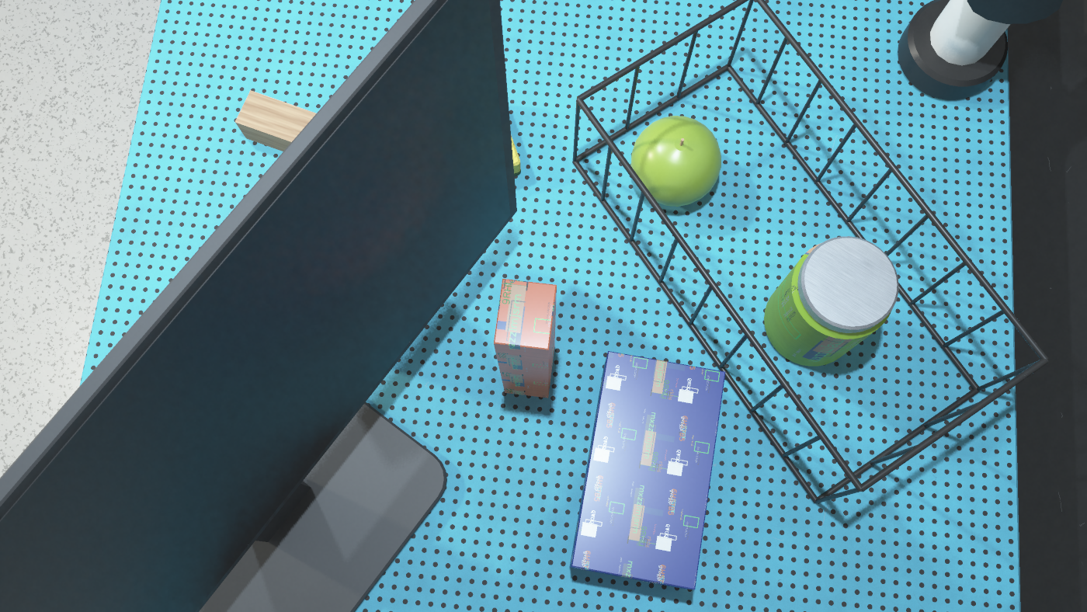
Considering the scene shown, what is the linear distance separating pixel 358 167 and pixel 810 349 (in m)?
0.461

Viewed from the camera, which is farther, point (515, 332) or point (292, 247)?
point (515, 332)

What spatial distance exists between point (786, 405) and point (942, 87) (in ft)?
1.063

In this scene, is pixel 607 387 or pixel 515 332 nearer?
pixel 515 332

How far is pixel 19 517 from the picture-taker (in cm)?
42.7

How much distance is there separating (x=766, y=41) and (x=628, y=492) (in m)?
0.451

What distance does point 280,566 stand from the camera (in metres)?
0.839

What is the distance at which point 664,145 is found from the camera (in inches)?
34.11

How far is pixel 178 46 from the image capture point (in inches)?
38.16

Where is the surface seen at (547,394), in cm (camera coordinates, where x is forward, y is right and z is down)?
(86.4, 0.4, 7.4)

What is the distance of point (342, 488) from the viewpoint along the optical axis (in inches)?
33.65

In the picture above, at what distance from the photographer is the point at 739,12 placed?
0.977m

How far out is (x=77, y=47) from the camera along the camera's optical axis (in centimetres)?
184.9

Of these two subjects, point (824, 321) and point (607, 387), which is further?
point (607, 387)

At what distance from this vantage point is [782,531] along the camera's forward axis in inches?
33.64

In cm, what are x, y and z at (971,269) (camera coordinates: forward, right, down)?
(77.7, 32.2, -2.7)

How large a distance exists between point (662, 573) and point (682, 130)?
362mm
